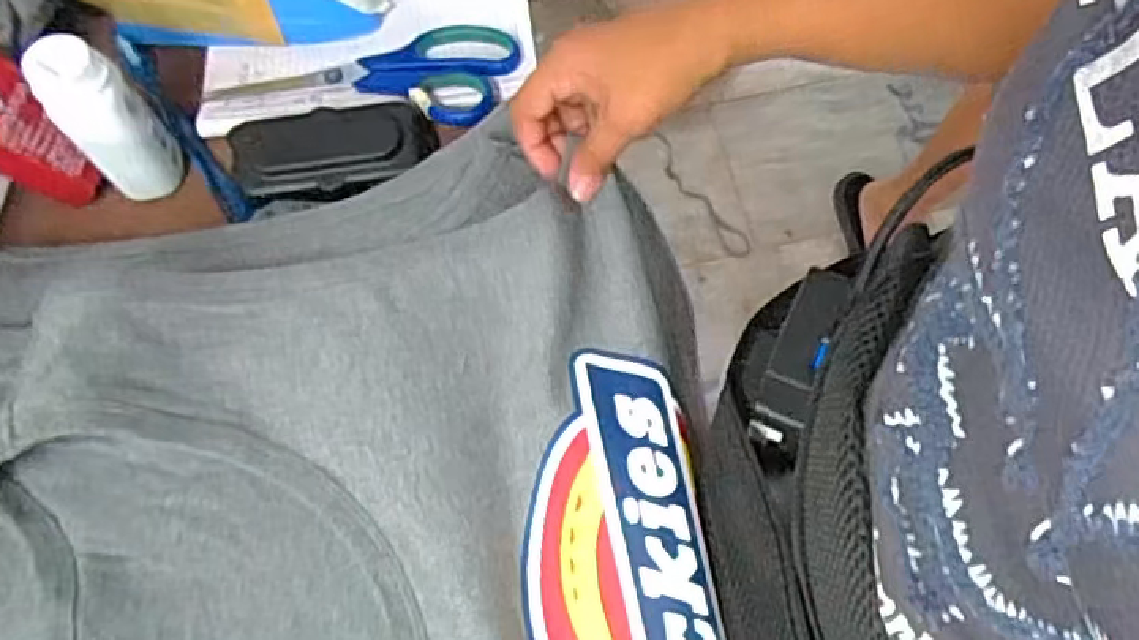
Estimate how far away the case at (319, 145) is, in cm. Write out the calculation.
Opposite edges: (231, 172), (439, 137)
True span ≈ 12.4 cm
Span in pixels = √((439 - 231)² + (172 - 137)²) = 211 px
Focal length ≈ 880 px
Depth = focal length · true span / span in pixels = 880 · 12.4 / 211 = 51.7 cm
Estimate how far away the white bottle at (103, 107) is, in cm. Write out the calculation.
Opposite edges: (42, 38), (165, 199)
True span ≈ 10.9 cm
Span in pixels = √((165 - 42)² + (199 - 38)²) = 203 px
Depth = focal length · true span / span in pixels = 880 · 10.9 / 203 = 47.3 cm
